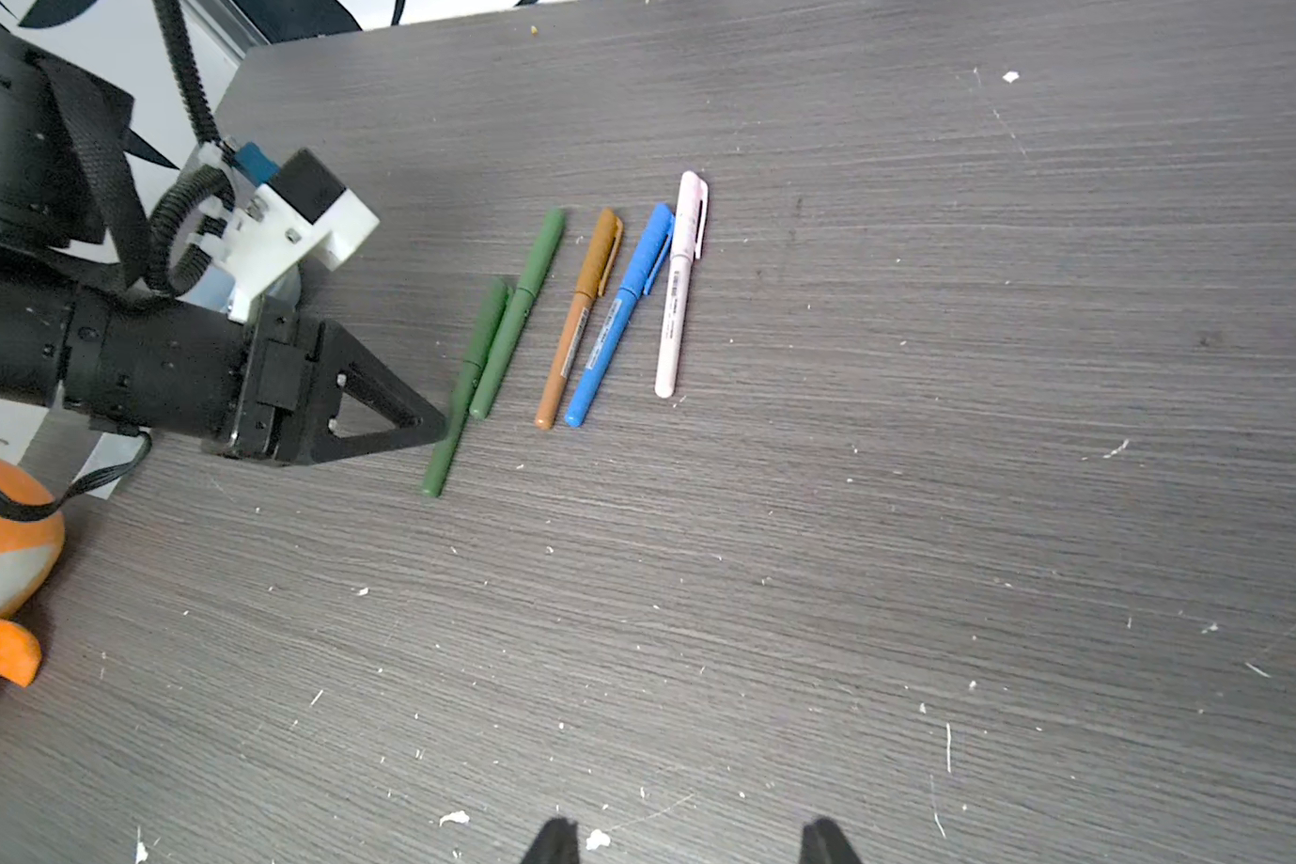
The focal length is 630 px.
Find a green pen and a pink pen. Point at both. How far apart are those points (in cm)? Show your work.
Green pen: at (540, 256), depth ≈ 40.6 cm
Pink pen: at (691, 201), depth ≈ 37.7 cm
Gap in the image plane ≈ 9.9 cm
Depth gap = 40.6 - 37.7 = 2.9 cm
Total distance = √(gap in the image plane² + depth gap²) = √(9.9² + 2.9²) = 10.3 cm
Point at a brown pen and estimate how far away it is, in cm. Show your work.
Position in the image: (603, 248)
Edges: (543, 428), (615, 214)
Size in pixels = √((615 - 543)² + (428 - 214)²) = 226 px
True size ≈ 13.7 cm
Depth = focal length × true size / size in pixels = 630 × 13.7 / 226 = 38.2 cm
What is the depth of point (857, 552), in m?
0.286
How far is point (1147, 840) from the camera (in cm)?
21.9
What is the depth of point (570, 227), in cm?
42.2
